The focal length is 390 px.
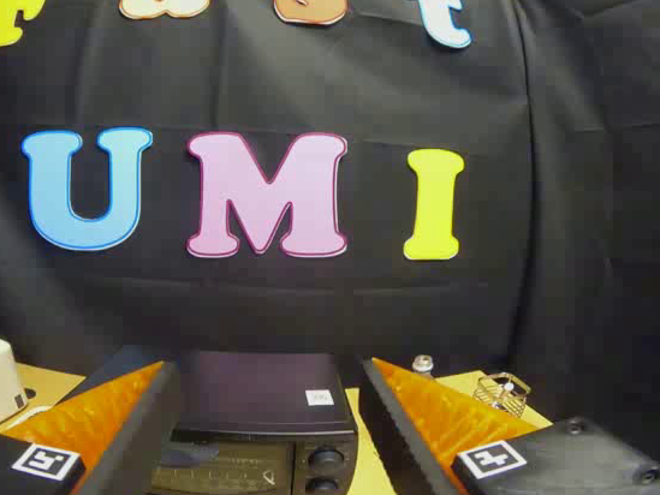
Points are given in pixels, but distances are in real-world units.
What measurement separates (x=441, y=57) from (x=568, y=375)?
108.5 centimetres

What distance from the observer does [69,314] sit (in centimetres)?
74.7

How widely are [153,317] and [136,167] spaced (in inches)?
15.30

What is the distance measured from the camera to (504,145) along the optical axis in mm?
1019

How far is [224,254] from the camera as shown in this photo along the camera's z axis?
2.752 ft

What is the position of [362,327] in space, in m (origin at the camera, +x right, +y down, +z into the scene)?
(0.082, 0.221, 0.932)

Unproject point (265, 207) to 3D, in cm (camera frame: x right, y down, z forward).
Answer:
(-14.2, -10.1, 85.5)

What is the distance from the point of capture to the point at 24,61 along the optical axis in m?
0.660

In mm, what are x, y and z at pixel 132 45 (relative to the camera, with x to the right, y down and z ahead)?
(-463, -557, 741)

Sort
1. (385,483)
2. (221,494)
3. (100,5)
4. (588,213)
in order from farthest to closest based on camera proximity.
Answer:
(588,213), (100,5), (385,483), (221,494)

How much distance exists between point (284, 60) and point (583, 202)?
904mm

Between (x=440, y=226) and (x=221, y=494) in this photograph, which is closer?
(x=221, y=494)

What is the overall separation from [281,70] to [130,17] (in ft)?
1.422

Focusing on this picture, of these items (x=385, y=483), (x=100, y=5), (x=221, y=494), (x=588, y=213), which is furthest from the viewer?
(x=588, y=213)

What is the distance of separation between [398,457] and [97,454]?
0.080 metres

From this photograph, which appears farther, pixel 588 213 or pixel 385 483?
pixel 588 213

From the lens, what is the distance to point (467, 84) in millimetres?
981

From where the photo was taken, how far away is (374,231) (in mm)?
925

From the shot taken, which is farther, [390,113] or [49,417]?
[390,113]

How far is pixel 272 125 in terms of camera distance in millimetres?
848

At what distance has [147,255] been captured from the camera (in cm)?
79.3

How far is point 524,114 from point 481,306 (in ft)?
2.169

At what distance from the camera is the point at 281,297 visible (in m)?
0.875
